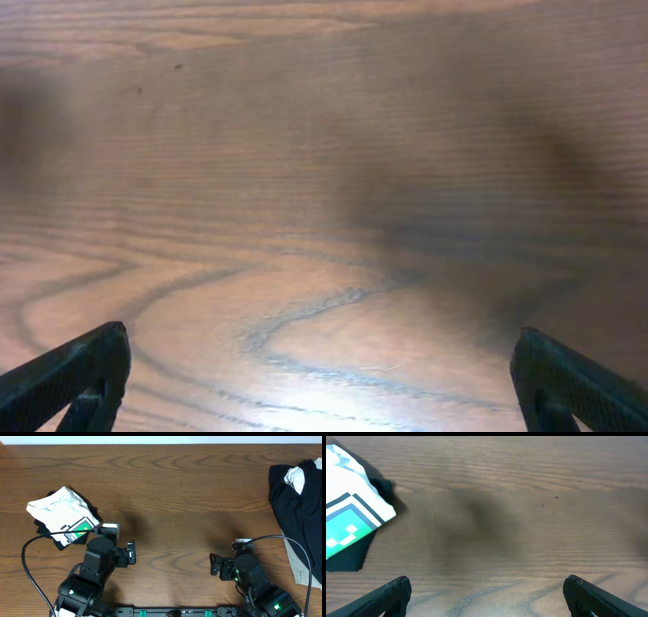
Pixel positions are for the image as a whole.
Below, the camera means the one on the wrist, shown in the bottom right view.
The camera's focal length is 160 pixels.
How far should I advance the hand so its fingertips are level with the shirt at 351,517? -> Looks like 12.1 centimeters.
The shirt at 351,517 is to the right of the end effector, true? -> No.
